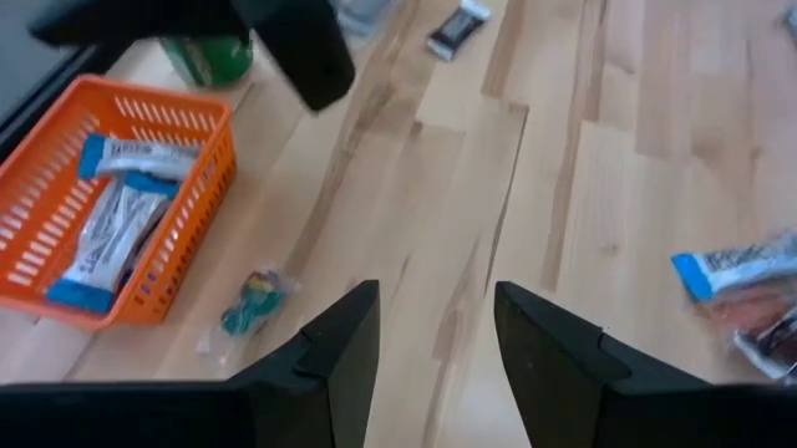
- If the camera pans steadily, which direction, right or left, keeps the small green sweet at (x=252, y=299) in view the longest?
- left
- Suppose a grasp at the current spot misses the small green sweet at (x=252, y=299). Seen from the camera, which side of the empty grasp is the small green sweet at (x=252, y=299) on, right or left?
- left
